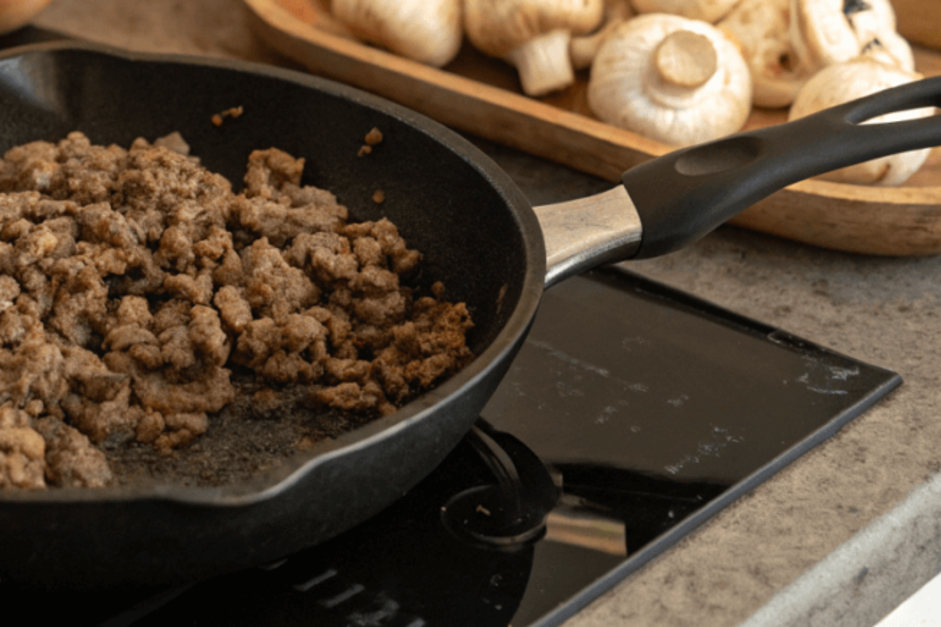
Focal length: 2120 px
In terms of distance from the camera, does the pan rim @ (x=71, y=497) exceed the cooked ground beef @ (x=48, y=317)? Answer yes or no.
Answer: No
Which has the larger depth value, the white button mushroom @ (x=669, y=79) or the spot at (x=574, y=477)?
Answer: white button mushroom @ (x=669, y=79)
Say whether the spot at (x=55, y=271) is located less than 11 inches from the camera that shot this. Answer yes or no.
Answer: No
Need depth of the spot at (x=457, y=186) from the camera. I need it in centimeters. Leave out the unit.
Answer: 62.3
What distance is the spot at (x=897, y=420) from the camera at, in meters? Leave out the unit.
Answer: 0.589
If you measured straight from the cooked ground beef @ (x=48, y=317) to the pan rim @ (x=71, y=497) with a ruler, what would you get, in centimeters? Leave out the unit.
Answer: 10.9
